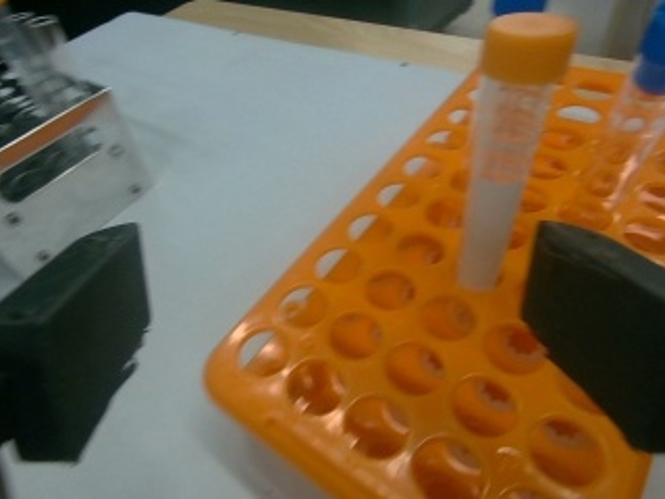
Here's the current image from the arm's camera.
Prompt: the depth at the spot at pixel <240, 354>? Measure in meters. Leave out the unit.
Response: 0.155

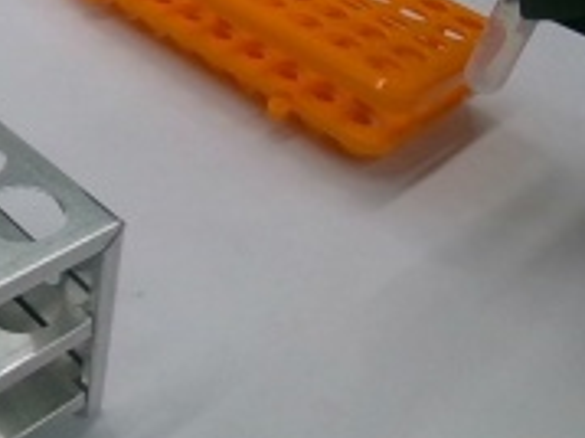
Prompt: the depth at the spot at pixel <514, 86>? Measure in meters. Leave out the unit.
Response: 0.448

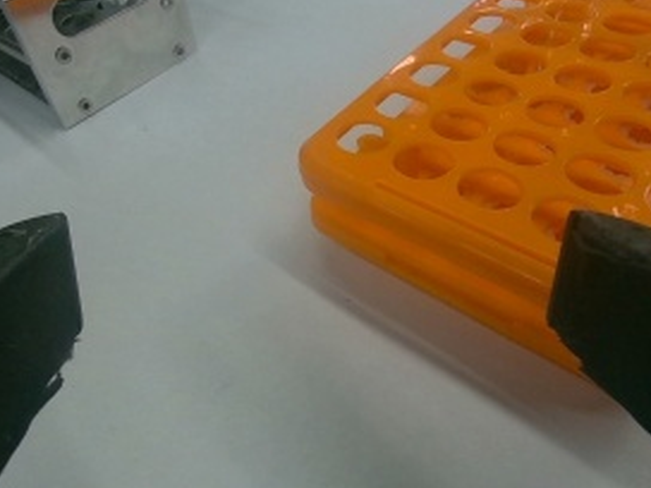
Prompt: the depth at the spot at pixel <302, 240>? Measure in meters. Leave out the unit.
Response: 0.214

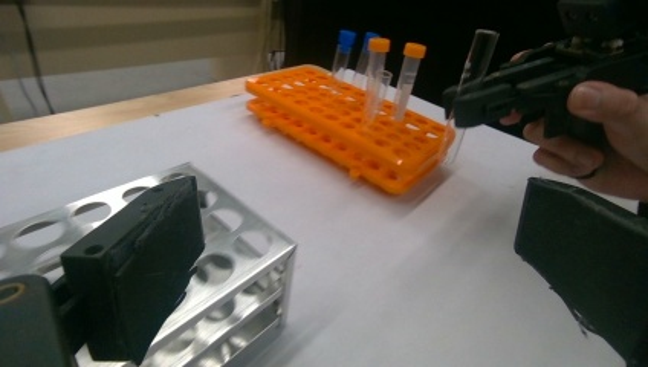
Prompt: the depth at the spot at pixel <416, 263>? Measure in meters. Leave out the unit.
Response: 0.277

